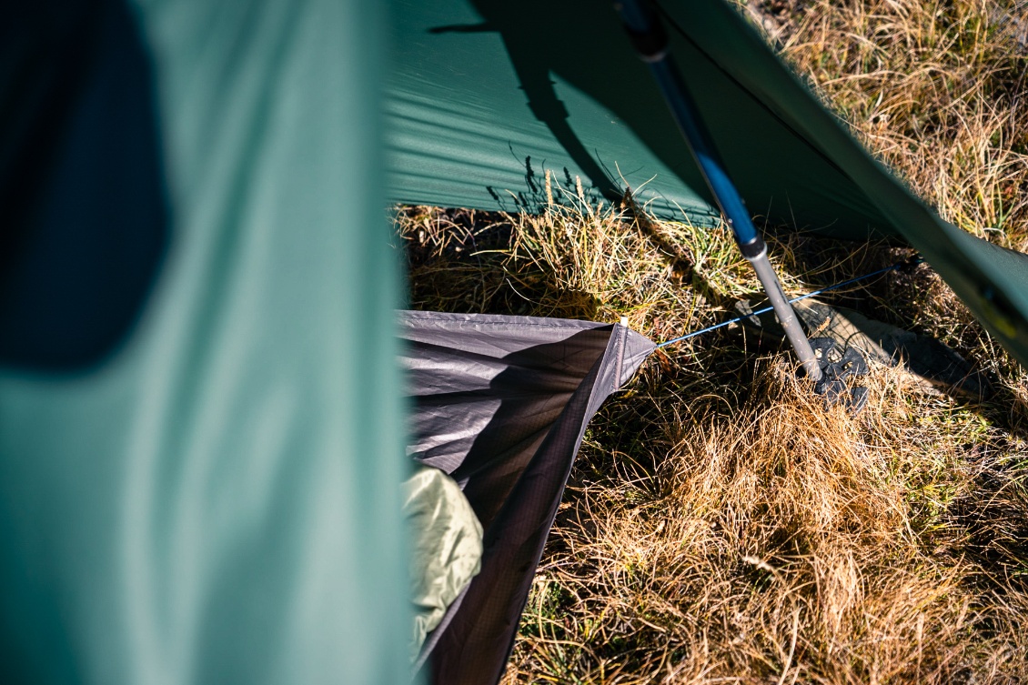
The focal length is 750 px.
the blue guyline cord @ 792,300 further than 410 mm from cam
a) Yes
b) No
a
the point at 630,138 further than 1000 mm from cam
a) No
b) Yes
a
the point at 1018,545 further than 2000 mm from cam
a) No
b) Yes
a
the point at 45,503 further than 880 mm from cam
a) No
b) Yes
a
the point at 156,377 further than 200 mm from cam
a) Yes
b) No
a
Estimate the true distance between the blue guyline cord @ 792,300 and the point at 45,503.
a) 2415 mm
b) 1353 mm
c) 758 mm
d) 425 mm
c
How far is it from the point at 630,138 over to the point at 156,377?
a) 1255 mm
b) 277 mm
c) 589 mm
c
